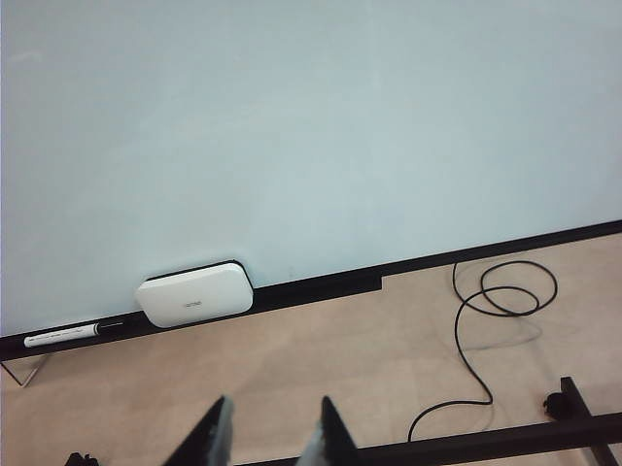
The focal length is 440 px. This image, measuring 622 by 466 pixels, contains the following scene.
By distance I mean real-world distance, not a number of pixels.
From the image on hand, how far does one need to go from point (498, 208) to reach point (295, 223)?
0.209 m

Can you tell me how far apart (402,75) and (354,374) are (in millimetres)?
1030

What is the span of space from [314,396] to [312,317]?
0.332m

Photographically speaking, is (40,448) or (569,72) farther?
(40,448)

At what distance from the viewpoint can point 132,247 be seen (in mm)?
500

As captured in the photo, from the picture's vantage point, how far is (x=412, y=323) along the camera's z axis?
1.365 meters

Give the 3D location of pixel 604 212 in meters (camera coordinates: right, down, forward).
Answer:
(0.291, -0.020, 0.448)

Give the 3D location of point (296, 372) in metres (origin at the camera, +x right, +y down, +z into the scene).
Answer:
(-0.059, 0.424, 1.330)

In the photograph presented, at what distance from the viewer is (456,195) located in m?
0.447

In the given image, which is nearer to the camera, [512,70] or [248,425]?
[512,70]

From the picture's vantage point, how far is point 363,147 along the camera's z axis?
0.425 metres

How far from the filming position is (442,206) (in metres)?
0.454

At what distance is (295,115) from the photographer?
41.2 centimetres

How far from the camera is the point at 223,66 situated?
0.393 m

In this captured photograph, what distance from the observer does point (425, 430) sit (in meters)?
1.054

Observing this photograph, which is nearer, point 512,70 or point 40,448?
point 512,70

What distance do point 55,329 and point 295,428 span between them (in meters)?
0.766
